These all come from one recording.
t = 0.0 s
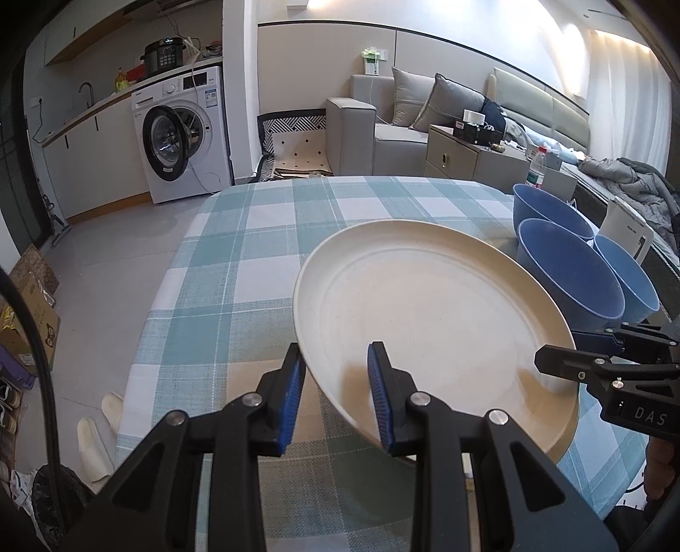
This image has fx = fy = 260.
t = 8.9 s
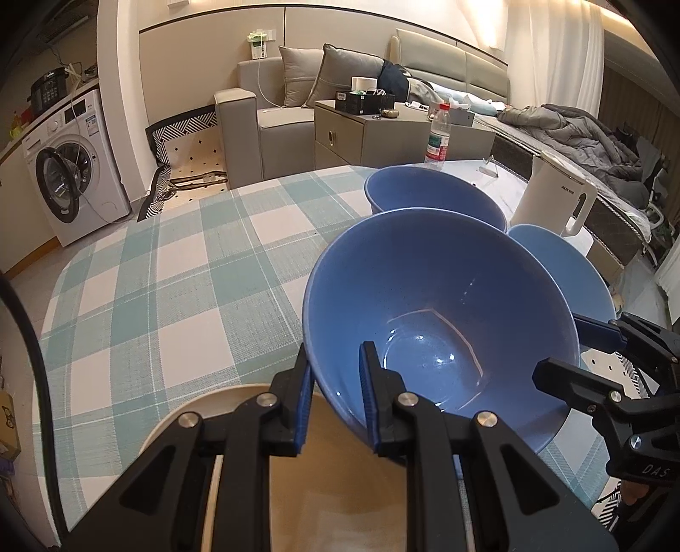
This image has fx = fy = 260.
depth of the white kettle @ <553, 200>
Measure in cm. 41.8
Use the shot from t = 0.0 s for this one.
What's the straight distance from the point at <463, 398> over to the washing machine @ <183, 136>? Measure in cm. 145.6
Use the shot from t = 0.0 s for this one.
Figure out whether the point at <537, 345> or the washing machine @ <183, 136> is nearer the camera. point at <537, 345>
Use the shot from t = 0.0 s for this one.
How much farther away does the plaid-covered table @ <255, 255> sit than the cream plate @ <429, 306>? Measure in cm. 14.8
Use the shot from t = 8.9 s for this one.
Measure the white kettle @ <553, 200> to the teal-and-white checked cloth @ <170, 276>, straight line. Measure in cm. 73.3
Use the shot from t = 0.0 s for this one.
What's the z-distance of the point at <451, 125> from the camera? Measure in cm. 134.7
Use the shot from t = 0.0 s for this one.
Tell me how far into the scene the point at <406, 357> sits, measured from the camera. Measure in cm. 14.5
